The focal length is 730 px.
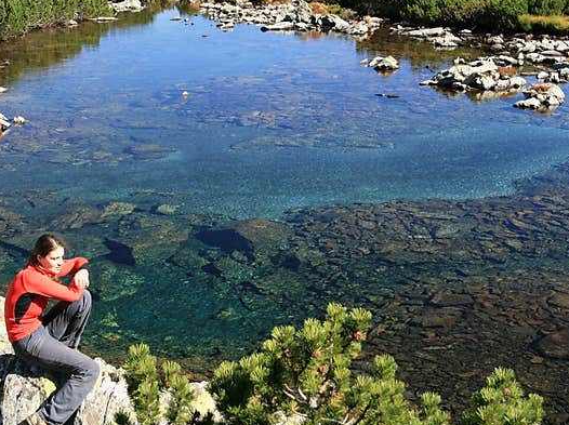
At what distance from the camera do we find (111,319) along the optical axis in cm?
1886

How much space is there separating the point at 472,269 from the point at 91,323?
1109cm

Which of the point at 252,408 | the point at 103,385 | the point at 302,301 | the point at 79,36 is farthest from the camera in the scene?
the point at 79,36

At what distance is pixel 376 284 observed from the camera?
2104 cm

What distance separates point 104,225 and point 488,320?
12.9m

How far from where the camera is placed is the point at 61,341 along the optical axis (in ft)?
31.1

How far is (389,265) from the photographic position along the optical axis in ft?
73.2

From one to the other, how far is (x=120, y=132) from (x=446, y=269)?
2112cm

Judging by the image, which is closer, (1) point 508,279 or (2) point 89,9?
(1) point 508,279

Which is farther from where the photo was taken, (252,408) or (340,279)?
(340,279)

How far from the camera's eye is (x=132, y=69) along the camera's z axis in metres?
53.0

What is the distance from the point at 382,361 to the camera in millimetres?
7920

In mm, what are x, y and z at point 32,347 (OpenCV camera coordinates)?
(-3156, 1701, 8953)

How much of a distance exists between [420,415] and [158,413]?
125 inches

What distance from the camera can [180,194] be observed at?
2842 centimetres

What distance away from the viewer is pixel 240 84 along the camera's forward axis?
48.5 meters

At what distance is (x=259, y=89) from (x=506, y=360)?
32473 millimetres

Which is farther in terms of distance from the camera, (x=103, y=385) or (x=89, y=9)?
(x=89, y=9)

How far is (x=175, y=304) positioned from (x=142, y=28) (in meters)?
59.6

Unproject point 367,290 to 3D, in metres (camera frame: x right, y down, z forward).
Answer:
(2.28, 2.17, 20.73)

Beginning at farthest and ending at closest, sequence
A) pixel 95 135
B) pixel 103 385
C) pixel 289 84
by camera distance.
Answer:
pixel 289 84 → pixel 95 135 → pixel 103 385

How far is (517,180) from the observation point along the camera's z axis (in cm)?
3045

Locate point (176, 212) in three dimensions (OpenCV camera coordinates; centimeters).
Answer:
(-390, 0, 2634)
